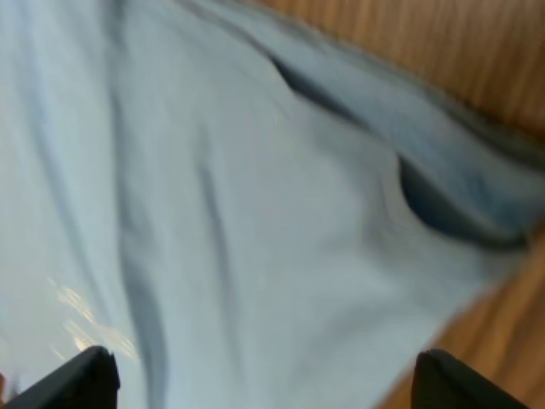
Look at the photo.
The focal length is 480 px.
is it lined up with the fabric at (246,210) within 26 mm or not yes
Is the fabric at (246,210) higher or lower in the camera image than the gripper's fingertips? higher
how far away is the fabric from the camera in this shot 181 mm
